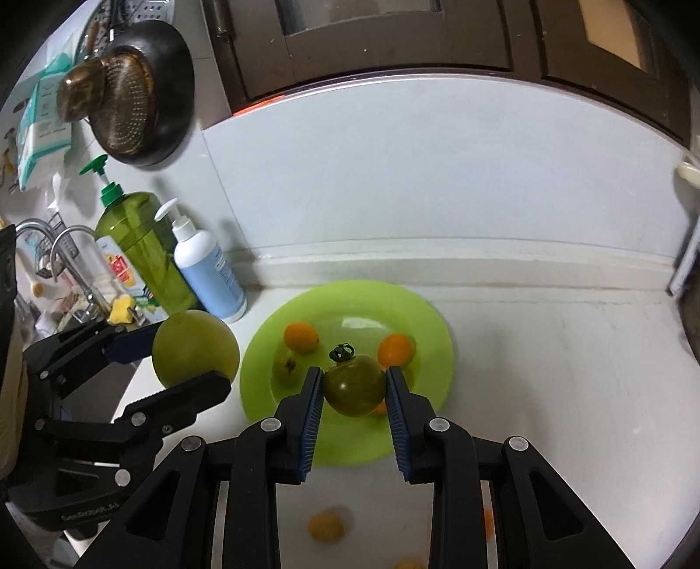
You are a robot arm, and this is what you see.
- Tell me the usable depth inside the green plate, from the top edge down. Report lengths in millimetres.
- 16 mm.
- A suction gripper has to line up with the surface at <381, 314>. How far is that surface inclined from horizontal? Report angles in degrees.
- 24 degrees.
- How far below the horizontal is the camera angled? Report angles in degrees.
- 40 degrees.
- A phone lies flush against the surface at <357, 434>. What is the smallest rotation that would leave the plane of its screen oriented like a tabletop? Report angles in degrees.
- 19 degrees.
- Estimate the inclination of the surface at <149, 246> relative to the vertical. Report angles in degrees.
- 2 degrees.
